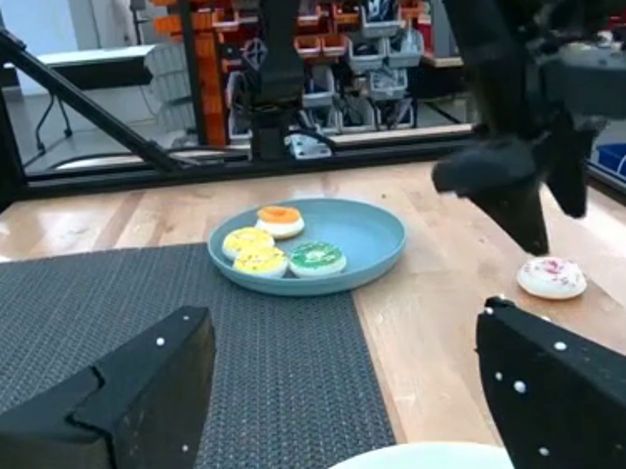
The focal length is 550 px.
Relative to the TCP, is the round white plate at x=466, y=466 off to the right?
yes
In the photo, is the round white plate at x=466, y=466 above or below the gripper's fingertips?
below
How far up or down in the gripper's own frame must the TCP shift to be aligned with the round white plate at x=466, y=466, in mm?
134 mm down
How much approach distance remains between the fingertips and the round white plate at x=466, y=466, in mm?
about 98 mm
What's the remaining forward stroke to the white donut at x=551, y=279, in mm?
about 271 mm
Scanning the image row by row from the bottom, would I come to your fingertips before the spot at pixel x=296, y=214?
yes
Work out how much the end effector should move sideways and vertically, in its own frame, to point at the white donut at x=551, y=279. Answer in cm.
18.1 cm to the right / 12.3 cm down
